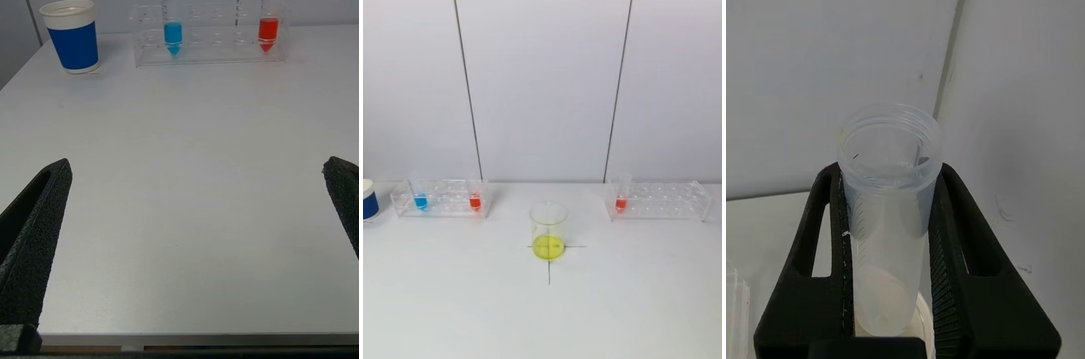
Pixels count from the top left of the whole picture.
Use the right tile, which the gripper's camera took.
Query: Is the spot at [1008, 331] farther from the camera than the spot at [929, 196]?
A: No B: Yes
Result: A
Query: The spot at [799, 132] nearer to the lens than the spot at [918, 17]?
A: Yes B: No
Result: B
Query: If you stretched a string from the spot at [1026, 53] straight to the spot at [799, 132], how long would it be?
A: 19.8 centimetres B: 37.7 centimetres
Result: A
Query: Looking at this photo, is the spot at [959, 83] or the spot at [1001, 341] farther from where the picture was taken?
A: the spot at [1001, 341] B: the spot at [959, 83]
Result: B
Query: The spot at [1026, 53] closer than 10 centimetres to the lens?
A: No B: Yes
Result: A
